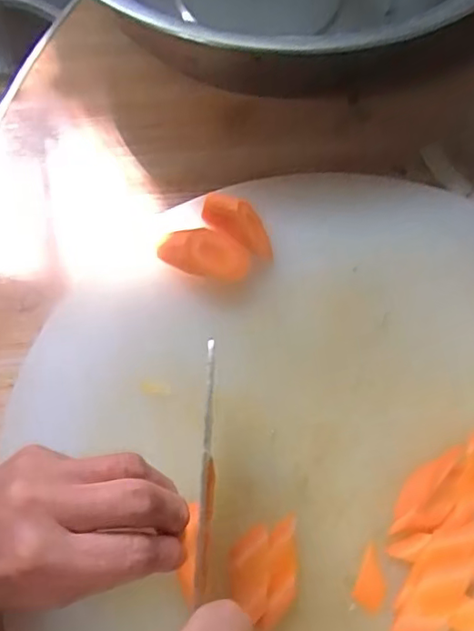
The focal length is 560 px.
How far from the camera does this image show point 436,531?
30.2 centimetres

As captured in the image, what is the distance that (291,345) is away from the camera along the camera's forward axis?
1.133 ft

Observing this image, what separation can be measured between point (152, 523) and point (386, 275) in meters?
0.22

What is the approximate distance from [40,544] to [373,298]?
24.4 centimetres

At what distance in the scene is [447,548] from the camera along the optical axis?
0.29 metres

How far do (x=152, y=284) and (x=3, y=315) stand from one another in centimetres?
11.1

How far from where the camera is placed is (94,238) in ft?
1.30

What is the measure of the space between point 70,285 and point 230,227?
0.372ft

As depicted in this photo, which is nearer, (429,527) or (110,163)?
(429,527)

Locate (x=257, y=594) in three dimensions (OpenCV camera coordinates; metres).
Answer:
(0.010, 0.148, 0.277)

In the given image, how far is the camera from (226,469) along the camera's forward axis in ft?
1.02

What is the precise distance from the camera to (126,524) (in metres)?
0.24

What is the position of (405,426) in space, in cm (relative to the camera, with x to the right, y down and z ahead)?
(9.7, 6.8, 32.8)

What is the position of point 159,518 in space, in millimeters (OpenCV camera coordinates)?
(-37, 96, 247)

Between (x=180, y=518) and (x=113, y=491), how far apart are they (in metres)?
0.04

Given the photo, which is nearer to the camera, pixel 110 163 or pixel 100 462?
pixel 100 462

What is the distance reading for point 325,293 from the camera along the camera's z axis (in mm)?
362

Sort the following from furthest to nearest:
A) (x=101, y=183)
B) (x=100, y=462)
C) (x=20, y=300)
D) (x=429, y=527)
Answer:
(x=101, y=183) → (x=20, y=300) → (x=429, y=527) → (x=100, y=462)

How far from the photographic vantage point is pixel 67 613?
25.7cm

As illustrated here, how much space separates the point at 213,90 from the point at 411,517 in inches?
13.53

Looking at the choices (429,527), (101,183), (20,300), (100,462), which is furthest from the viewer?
(101,183)

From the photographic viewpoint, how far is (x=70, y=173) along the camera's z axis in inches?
16.72
